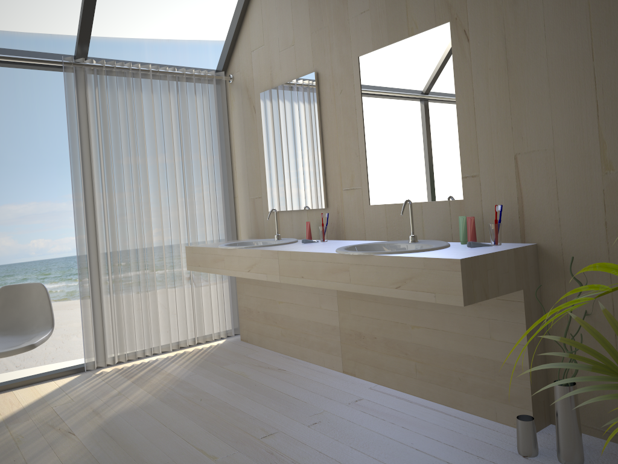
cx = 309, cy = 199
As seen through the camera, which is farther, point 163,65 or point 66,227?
point 66,227

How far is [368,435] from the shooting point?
7.57 feet

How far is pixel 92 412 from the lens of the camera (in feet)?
9.31

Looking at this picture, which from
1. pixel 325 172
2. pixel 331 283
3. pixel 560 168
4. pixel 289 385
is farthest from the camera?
pixel 325 172

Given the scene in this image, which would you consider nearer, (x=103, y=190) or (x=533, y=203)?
(x=533, y=203)

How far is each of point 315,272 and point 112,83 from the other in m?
2.10

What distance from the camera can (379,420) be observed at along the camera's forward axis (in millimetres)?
2464

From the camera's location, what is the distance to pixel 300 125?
11.6ft

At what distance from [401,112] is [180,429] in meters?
1.94

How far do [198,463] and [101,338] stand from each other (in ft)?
5.54

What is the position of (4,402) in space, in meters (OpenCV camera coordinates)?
(-1.77, 1.17, 3.10)

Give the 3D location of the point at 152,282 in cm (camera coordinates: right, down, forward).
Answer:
(-111, 59, 381)

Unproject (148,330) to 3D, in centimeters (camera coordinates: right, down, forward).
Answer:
(-113, 92, 376)

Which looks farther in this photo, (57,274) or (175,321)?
(57,274)

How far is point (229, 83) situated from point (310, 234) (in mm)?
1642

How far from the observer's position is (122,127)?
3756 millimetres

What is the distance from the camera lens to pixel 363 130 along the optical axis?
310 centimetres

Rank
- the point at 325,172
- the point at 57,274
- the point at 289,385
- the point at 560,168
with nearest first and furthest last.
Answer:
the point at 560,168 → the point at 289,385 → the point at 325,172 → the point at 57,274

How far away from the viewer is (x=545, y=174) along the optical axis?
2247mm

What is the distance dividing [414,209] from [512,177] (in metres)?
0.59

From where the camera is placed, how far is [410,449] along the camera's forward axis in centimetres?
215

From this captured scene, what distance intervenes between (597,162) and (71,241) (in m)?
12.9

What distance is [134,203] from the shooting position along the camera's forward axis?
3795 mm
